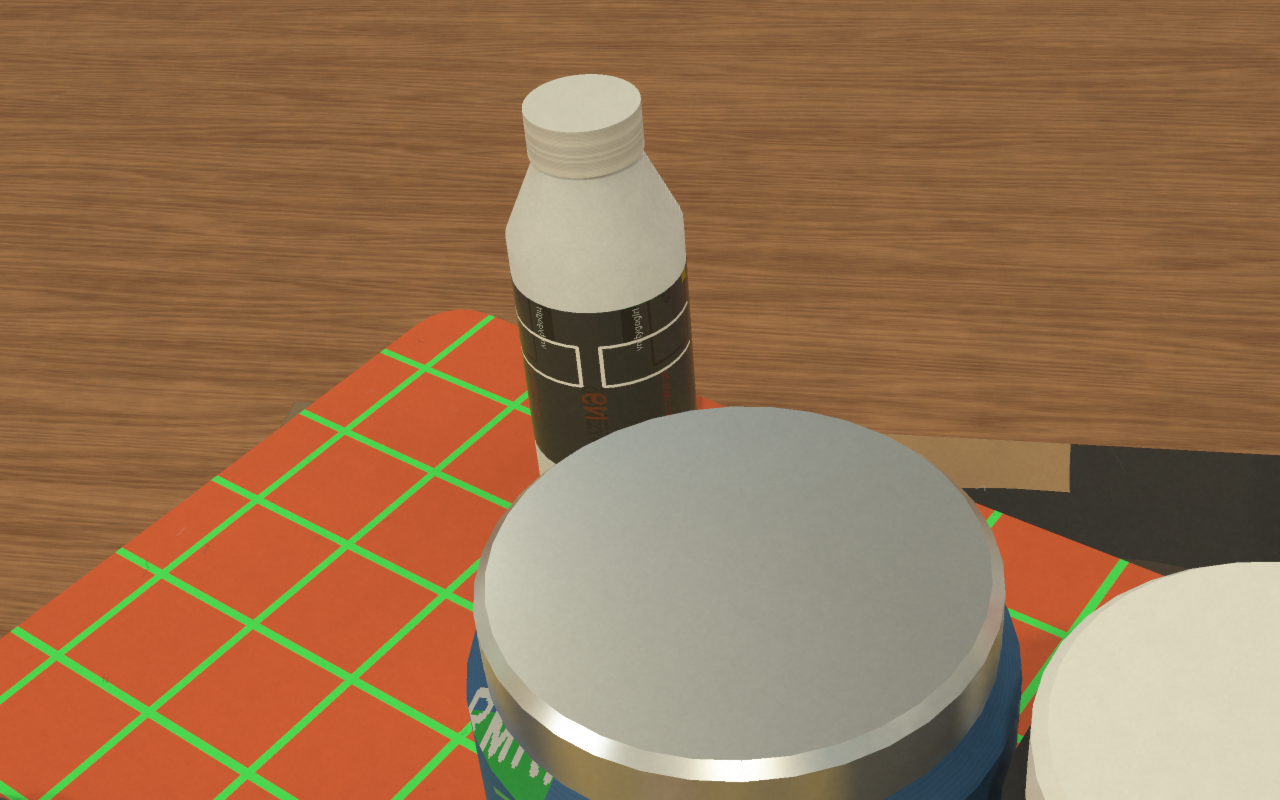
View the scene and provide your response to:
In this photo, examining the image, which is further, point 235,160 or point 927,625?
point 235,160

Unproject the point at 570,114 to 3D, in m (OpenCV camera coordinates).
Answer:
(-0.017, -0.071, 0.431)

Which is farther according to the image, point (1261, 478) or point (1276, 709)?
point (1261, 478)

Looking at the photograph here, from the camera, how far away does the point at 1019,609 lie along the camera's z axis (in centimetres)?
45.0

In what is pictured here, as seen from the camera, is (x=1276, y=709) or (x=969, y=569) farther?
(x=969, y=569)

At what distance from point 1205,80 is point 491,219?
931 millimetres

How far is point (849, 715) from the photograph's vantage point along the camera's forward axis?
24.3 cm

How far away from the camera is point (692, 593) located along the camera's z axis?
264 millimetres

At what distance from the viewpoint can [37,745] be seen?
1.438 ft

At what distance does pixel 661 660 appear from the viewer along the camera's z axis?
9.98 inches

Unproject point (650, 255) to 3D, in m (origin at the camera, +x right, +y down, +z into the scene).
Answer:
(0.003, -0.037, 0.443)

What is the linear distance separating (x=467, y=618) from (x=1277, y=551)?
0.706 feet

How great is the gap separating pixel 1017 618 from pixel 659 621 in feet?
0.694

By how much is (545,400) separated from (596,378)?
21mm

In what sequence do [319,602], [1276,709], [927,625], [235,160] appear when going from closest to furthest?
[1276,709] → [927,625] → [319,602] → [235,160]

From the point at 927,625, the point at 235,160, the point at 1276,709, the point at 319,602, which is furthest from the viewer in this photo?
the point at 235,160

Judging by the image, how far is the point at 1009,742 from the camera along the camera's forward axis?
26.5 centimetres

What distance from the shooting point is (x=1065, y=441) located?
1.688 metres

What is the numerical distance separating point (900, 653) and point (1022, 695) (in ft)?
0.618

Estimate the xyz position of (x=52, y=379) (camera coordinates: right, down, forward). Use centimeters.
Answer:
(-64.0, -2.2, 189.5)

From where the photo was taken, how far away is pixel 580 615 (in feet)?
0.859

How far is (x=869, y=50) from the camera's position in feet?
7.727

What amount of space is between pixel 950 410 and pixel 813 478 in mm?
1483
